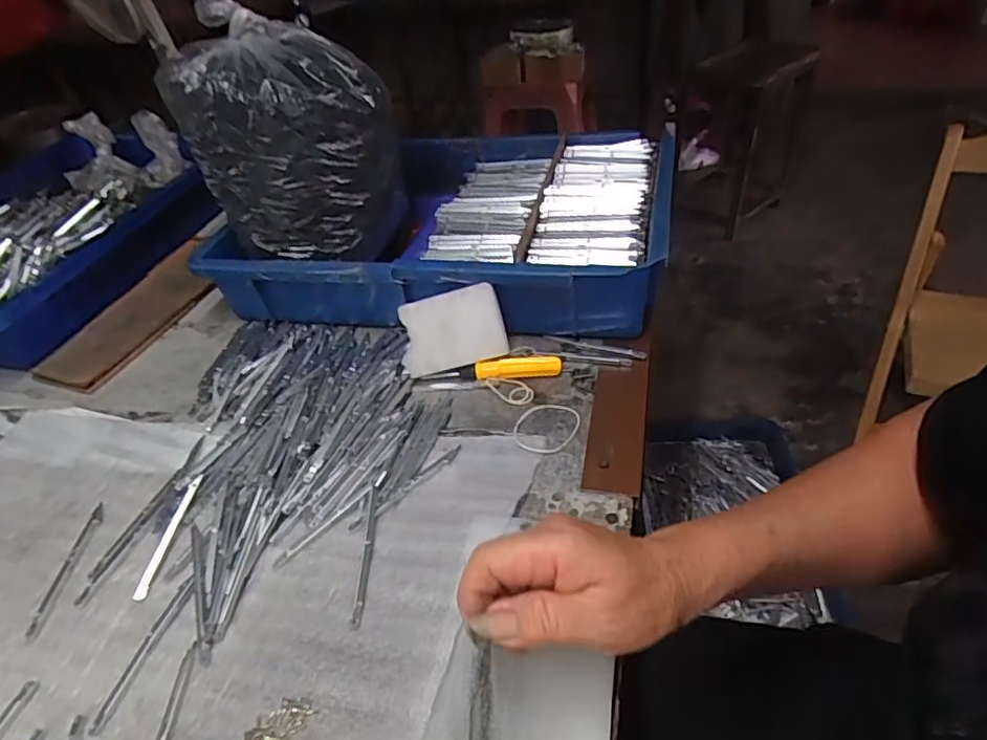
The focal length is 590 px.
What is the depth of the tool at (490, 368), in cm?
48.7
